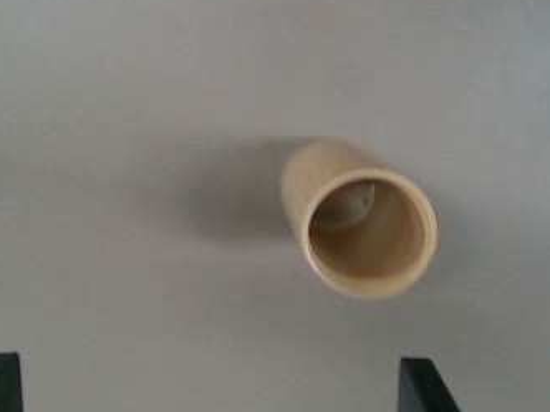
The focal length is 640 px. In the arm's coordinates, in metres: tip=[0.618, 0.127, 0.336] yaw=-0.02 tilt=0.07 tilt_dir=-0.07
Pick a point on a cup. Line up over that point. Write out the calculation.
Cup: at (363, 222)
Spot straight below the gripper: (209, 163)
Gap right in the image ≈ 0.119 m
Gap up in the image ≈ -0.047 m
Image right, in the arm's axes = (cos(yaw), sin(yaw)) = (cos(-0.02), sin(-0.02)) = (1.000, -0.020)
Image up, in the arm's axes = (-sin(yaw), cos(yaw)) = (0.020, 1.000)
Move = gap right × image right + gap up × image up = 0.119 × (1.000, -0.020) + (-0.047) × (0.020, 1.000) = (0.118, -0.049) m
Target = tip + move = (0.618, 0.127) + (0.118, -0.049) = (0.736, 0.078) m
Distance to move = √(0.118² + (-0.049)²) = 0.128 m
Lined up already (within 0.02 m)? 0.128 ≥ 0.02, so no
